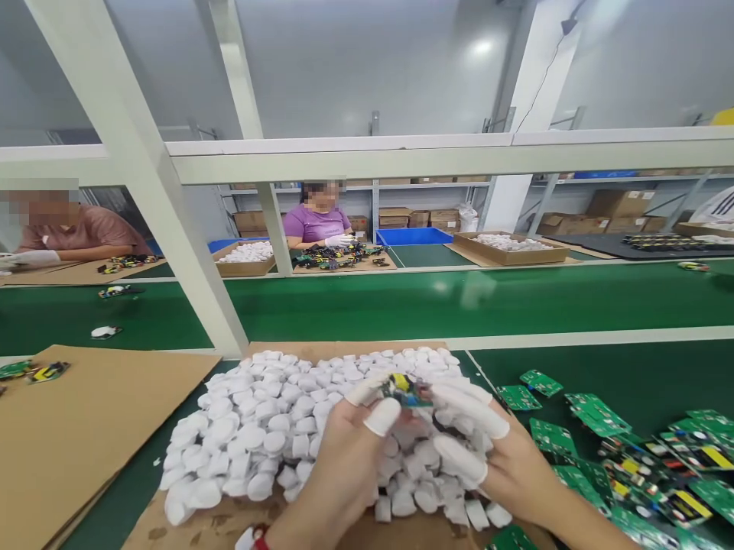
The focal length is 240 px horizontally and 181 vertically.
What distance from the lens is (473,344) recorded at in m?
0.46

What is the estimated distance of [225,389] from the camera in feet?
0.96

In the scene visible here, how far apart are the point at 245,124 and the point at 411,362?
30.69 inches

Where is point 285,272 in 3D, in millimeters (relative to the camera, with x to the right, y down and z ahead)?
(-286, -16, 819)

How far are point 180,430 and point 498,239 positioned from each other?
52.56 inches

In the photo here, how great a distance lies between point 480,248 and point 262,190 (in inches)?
33.55

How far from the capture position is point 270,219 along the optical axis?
69.9cm

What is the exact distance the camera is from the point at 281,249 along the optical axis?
2.504 feet

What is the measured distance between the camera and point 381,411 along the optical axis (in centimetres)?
20.0

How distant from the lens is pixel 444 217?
3.52 m

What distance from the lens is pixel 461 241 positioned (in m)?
1.13

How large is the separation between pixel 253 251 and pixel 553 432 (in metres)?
1.10

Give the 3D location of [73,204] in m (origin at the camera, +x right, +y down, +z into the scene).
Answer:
(-1.338, -0.432, 1.008)

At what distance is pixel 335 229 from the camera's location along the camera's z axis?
1.37 m

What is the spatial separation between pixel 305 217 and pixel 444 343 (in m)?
1.11

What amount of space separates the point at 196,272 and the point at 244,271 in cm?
55.4

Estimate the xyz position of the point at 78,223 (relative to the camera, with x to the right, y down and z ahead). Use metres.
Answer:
(-1.387, -0.335, 1.066)

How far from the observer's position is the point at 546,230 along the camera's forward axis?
3.66 meters
